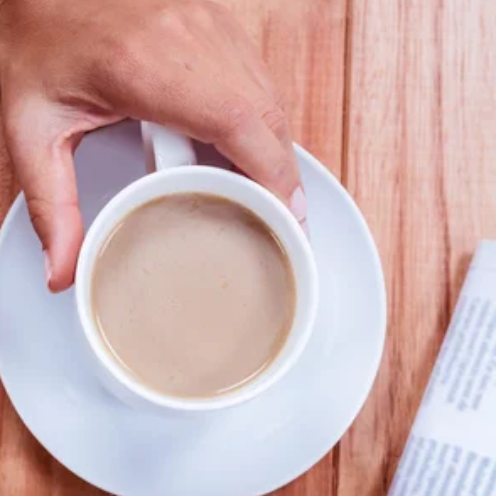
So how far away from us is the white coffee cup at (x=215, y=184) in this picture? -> 52.9 cm.
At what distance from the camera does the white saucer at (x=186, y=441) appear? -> 57.5 cm.
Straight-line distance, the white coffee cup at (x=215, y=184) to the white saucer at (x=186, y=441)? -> 10.5 cm.
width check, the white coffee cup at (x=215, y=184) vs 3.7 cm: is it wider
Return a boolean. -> True
